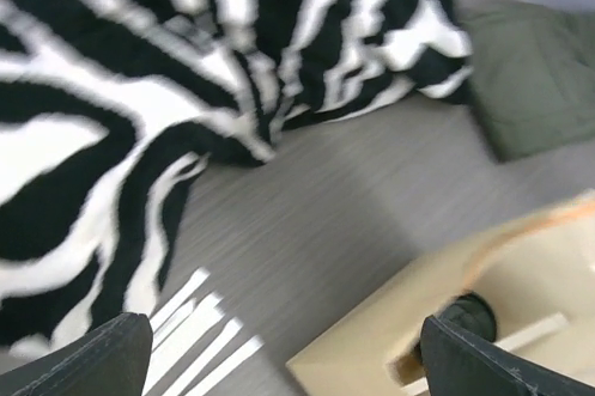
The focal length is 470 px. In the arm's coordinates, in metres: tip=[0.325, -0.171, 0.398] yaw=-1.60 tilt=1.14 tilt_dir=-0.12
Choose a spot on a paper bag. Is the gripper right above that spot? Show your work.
Paper bag: pixel (583, 309)
Where the gripper would land: (215, 366)
Offset right in the picture ≈ 0.300 m
Offset up in the picture ≈ 0.043 m
Picture right, in the arm's axes = (cos(yaw), sin(yaw)) = (cos(-1.60), sin(-1.60)) = (-0.029, -1.000)
Picture up, in the arm's axes = (-sin(yaw), cos(yaw)) = (1.000, -0.029)
Move = offset right · picture right + offset up · picture up = 0.300 · (-0.029, -1.000) + 0.043 · (1.000, -0.029) = (0.034, -0.301) m
Goal = tip + move = (0.325, -0.171) + (0.034, -0.301) = (0.359, -0.472) m
Distance to move = √(0.034² + (-0.301)²) = 0.303 m
Lined up (within 0.02 m)? 0.303 ≥ 0.02, so no
